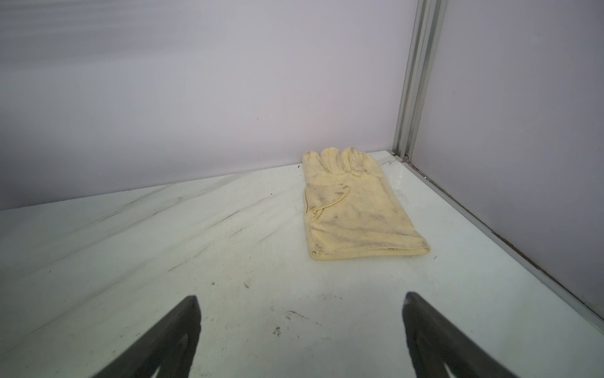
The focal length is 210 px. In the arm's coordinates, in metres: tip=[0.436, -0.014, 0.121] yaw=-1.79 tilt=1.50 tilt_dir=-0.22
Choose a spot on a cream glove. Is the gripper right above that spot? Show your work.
Cream glove: at (357, 222)
Where the gripper would land: below the image
Error right in the image ≈ 0.069 m
Error up in the image ≈ 0.155 m
Image right, in the arm's axes = (cos(yaw), sin(yaw)) = (cos(-1.79), sin(-1.79)) = (-0.217, -0.976)
Image up, in the arm's axes = (-sin(yaw), cos(yaw)) = (0.976, -0.217)
Move = error right · image right + error up · image up = 0.069 · (-0.217, -0.976) + 0.155 · (0.976, -0.217) = (0.136, -0.101) m
Target = tip + move = (0.436, -0.014) + (0.136, -0.101) = (0.572, -0.115) m
Length of the move = √(0.136² + (-0.101)²) = 0.169 m
Lined up (within 0.02 m)? 0.169 ≥ 0.02, so no
